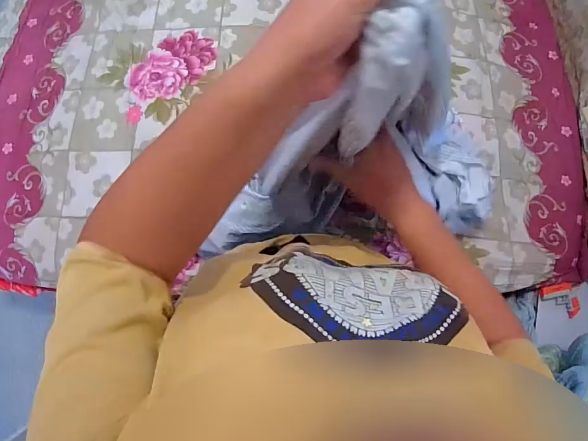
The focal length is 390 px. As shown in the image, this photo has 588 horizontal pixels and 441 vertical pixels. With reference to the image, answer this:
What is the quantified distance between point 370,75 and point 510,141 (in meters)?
1.025

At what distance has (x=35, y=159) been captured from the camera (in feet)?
3.239

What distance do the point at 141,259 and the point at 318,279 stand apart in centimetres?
15.1

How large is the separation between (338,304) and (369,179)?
8.62 inches

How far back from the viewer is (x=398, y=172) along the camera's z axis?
454mm

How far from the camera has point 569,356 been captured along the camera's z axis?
2.743 ft

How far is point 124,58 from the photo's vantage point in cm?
101.7

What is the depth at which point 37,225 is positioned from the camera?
0.961 m

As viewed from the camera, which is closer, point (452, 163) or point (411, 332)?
point (411, 332)

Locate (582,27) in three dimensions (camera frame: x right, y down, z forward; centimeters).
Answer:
(97.5, -64.4, 93.2)

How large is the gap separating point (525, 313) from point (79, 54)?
163.8cm

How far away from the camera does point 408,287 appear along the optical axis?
31.9 centimetres

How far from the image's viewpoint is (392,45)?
0.247 m

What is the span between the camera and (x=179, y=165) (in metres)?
0.275

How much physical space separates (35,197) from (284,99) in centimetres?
106.4

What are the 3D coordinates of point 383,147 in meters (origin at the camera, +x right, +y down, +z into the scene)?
(0.108, -0.087, 0.456)

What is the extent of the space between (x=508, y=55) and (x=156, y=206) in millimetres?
1279

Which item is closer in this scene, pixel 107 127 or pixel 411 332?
pixel 411 332

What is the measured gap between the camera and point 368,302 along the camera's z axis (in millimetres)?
306

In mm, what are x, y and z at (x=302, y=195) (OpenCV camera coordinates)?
(16, -48, 755)
